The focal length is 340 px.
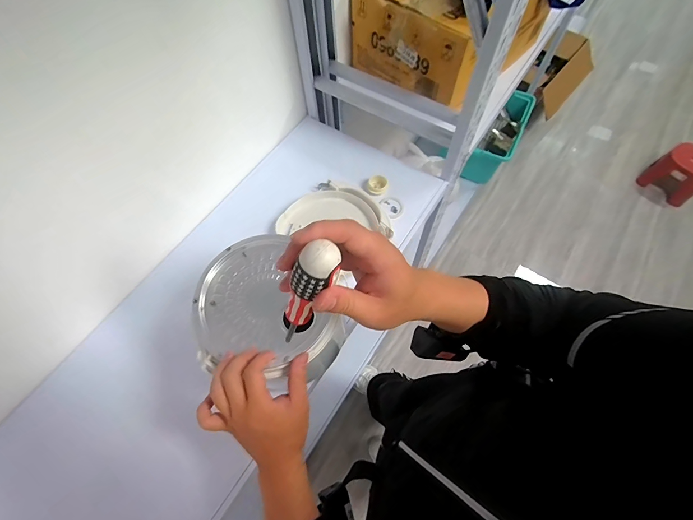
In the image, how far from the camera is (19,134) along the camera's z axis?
0.592m

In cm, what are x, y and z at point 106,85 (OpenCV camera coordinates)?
(-45.7, -33.2, 64.5)

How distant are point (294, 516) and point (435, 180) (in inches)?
26.35

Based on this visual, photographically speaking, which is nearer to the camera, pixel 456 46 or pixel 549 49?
pixel 456 46

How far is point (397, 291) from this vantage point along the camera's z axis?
0.274 metres

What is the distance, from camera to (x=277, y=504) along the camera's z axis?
1.211 ft

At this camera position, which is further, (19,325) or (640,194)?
(640,194)

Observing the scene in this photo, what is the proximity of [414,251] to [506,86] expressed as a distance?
542 millimetres

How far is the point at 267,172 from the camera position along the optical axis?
83.6 centimetres

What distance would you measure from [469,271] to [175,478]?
5.006 ft

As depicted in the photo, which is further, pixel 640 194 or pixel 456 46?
pixel 640 194

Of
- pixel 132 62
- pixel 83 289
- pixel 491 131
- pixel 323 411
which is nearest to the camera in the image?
pixel 132 62

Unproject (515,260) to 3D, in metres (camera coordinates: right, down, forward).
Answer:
(1.009, 0.005, 2.024)

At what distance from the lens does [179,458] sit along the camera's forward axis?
0.580 meters

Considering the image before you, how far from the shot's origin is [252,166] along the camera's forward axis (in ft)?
2.686

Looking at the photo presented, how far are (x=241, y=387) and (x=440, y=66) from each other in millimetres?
750

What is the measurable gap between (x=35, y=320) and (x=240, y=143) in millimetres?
578

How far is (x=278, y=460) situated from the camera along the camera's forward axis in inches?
14.72

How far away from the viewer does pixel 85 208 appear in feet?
2.226

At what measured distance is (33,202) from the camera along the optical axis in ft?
2.069

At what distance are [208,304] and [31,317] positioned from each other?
1.767ft

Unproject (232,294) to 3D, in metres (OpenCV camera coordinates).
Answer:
(-0.156, 0.047, 0.466)

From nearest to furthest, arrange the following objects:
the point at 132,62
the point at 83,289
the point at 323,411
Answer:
the point at 132,62, the point at 83,289, the point at 323,411
